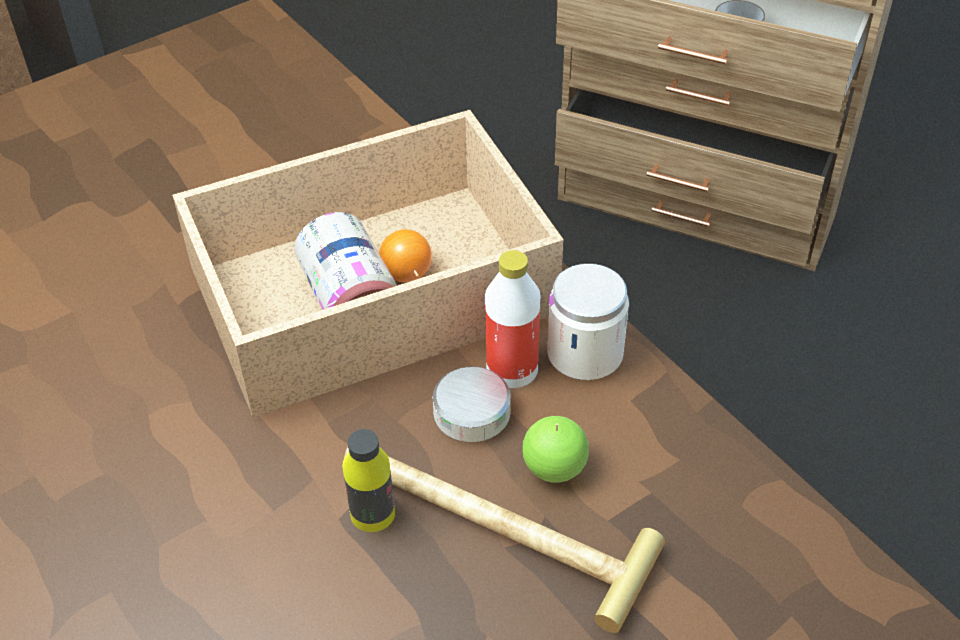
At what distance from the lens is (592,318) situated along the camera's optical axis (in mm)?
1320

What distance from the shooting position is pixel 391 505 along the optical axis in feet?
4.112

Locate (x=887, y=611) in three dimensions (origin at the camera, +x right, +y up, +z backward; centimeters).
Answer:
(39.5, -28.2, -119.3)

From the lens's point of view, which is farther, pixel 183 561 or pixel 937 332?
pixel 937 332

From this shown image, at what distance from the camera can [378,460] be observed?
1.198 meters

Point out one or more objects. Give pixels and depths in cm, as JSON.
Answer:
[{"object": "bottle", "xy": [513, 321], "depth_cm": 130.9}]

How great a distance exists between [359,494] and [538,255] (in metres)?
0.348

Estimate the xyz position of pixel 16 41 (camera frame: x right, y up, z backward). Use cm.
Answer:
(-101.8, 61.2, -270.7)

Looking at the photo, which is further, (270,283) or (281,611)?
(270,283)

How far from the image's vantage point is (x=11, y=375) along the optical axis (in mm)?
1414

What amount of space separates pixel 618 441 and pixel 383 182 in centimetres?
46.1

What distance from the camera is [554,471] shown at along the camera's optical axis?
4.146ft

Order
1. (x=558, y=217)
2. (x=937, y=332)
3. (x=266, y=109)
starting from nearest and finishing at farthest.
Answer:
1. (x=266, y=109)
2. (x=937, y=332)
3. (x=558, y=217)

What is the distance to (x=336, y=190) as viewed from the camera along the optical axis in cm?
152.8

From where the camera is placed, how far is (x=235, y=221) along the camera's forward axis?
1.494 metres

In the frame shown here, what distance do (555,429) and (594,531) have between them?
11.1 centimetres

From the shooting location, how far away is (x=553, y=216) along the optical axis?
2.766 m

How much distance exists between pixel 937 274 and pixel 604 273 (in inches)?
59.78
